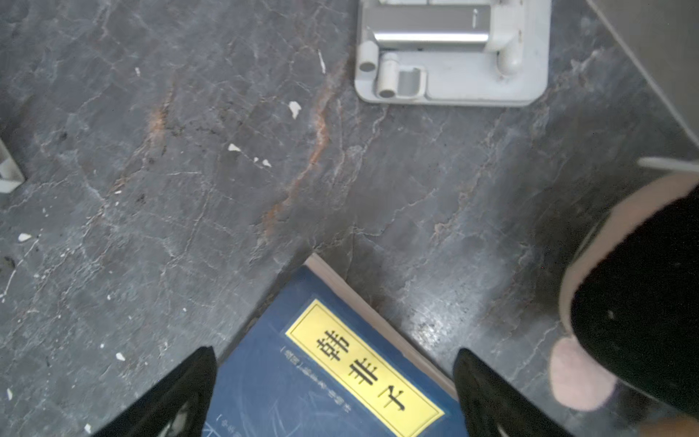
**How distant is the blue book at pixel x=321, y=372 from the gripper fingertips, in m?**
The blue book at pixel x=321, y=372 lies roughly 0.055 metres from the fingertips.

